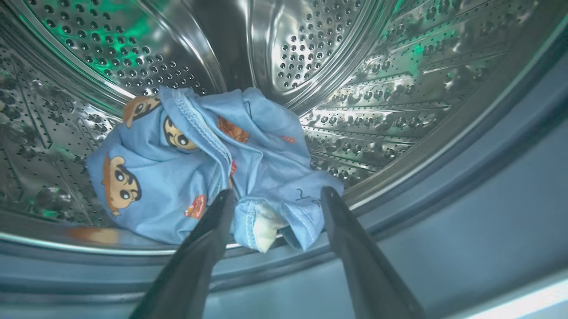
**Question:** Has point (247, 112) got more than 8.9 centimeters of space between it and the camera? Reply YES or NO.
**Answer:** YES

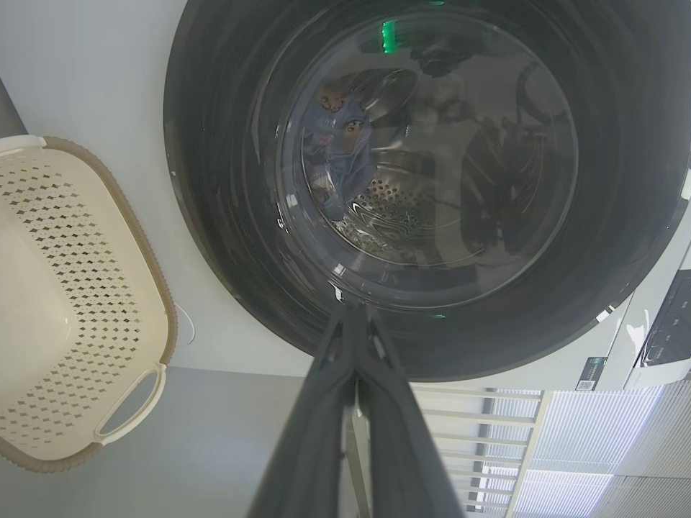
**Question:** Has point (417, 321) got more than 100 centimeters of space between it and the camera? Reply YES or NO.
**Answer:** NO

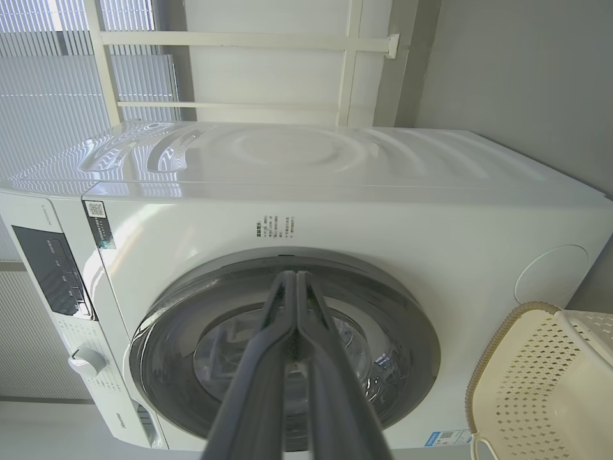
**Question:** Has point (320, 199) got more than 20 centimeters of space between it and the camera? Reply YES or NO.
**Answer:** YES

